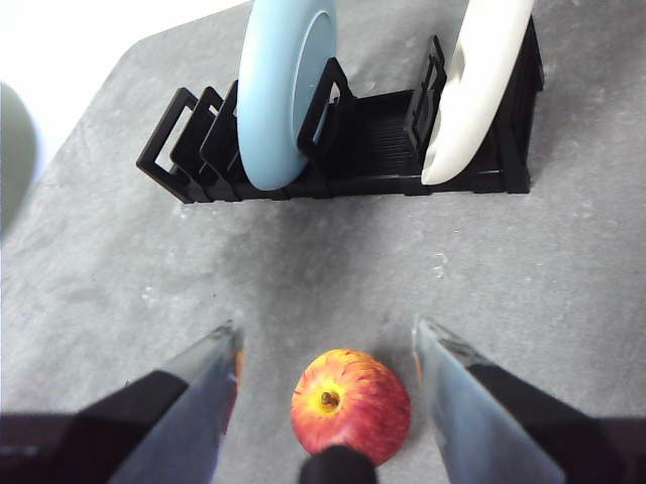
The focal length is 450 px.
Pixel (375,387): more than 0.14 m from the lens or not? Answer yes or no.
yes

Say how far the apple at pixel (352,403) is from pixel (163,218). A rough figure will do.
0.39 m

Measure the straight-line distance from pixel (293,460) to pixel (375,387). A rough figure will do.
0.11 m

i need the depth for the apple at pixel (352,403)
A rough figure will do.
0.26 m

Using depth, how far is pixel (196,399) from pixel (531,215)? A rough figure will do.
0.30 m

Compare the depth of pixel (163,218) and pixel (252,235); which is closer to the camera?
pixel (252,235)

How much distance lies between pixel (588,370) and pixel (252,235), point to point? A rough figure will do.
0.32 m

Find which of pixel (293,460) and pixel (196,399) lies farther from the camera.
pixel (293,460)

